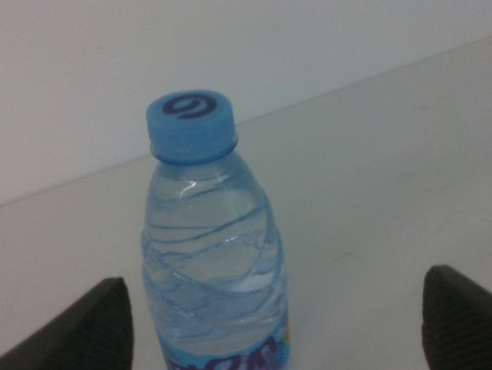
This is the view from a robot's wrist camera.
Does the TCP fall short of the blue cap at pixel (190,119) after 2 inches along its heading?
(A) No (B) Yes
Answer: B
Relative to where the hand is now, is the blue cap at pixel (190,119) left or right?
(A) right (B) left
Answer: B
